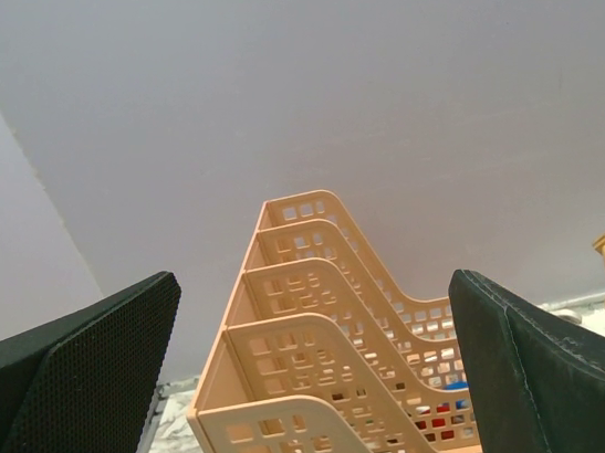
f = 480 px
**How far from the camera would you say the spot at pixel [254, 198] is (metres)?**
0.627 metres

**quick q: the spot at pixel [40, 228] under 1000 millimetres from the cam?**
yes

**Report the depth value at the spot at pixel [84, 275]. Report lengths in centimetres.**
67.5 centimetres

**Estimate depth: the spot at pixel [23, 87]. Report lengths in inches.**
22.8 inches

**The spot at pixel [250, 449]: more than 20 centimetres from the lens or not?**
yes

